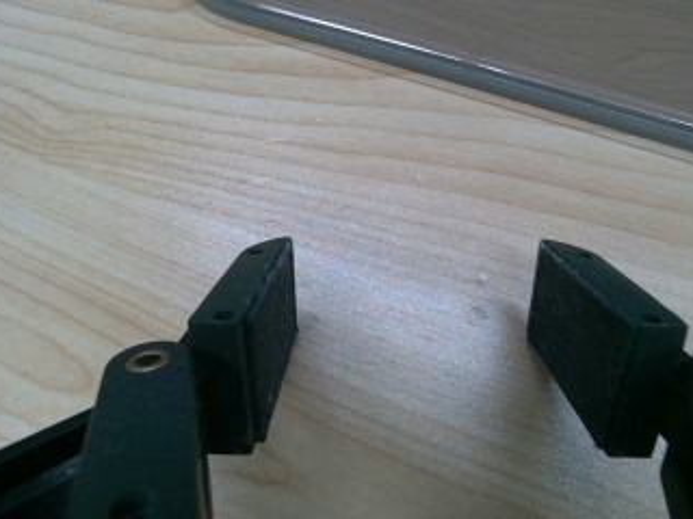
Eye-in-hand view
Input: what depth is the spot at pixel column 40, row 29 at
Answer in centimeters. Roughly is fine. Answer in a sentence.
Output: Along the camera's viewing axis, the spot at pixel column 40, row 29 is 17cm out.
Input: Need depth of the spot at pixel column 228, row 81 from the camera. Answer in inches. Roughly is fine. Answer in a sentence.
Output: The depth of the spot at pixel column 228, row 81 is 6in.
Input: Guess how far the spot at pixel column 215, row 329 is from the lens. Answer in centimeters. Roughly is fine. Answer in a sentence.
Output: The spot at pixel column 215, row 329 is at a depth of 7cm.
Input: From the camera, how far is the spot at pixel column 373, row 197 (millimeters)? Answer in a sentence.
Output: The spot at pixel column 373, row 197 sits 124mm from the camera.
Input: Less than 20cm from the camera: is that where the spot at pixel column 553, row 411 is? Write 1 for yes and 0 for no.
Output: 1
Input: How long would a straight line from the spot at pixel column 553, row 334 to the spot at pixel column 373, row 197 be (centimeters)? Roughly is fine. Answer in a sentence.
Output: The 3D distance between the spot at pixel column 553, row 334 and the spot at pixel column 373, row 197 comes to 6cm.
